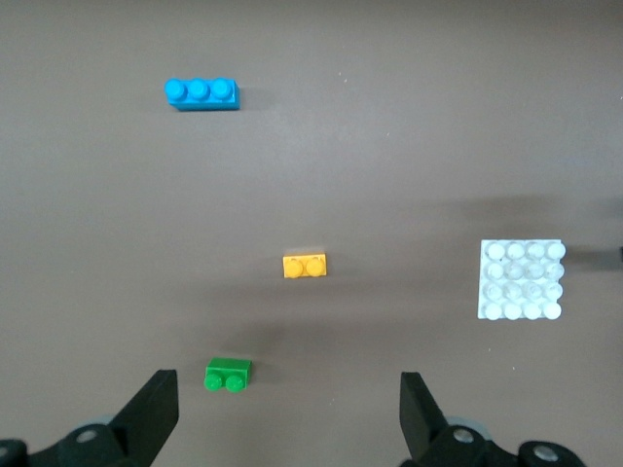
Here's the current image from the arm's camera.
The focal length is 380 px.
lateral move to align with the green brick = left by 116 mm
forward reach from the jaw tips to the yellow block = 378 mm
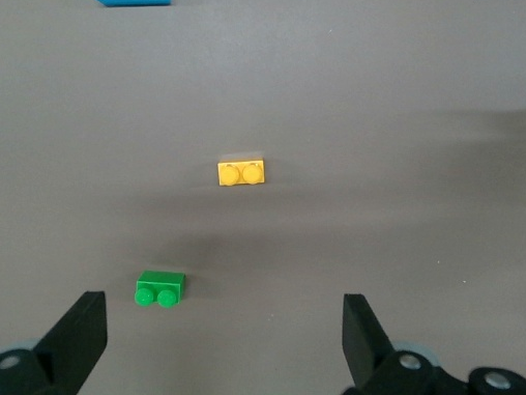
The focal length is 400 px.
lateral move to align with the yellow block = right by 3 mm
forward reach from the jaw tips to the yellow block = 376 mm
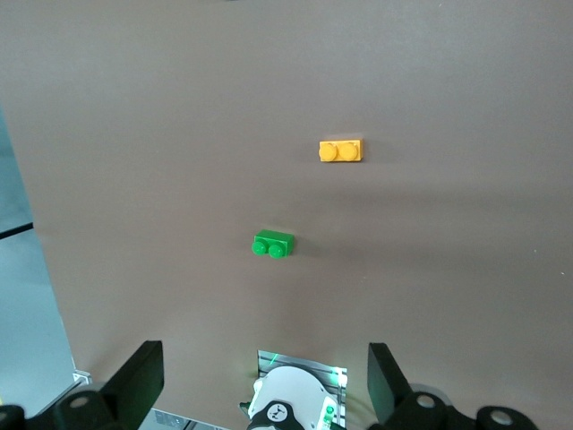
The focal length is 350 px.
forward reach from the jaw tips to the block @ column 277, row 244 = 441 mm
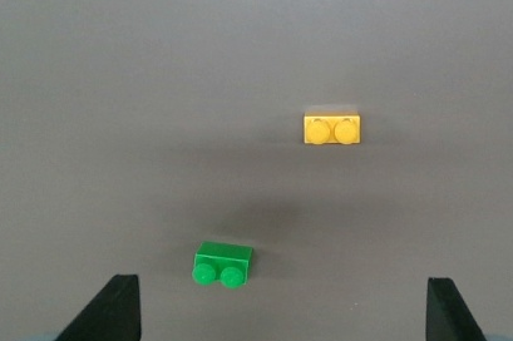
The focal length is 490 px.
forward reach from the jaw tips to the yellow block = 369 mm
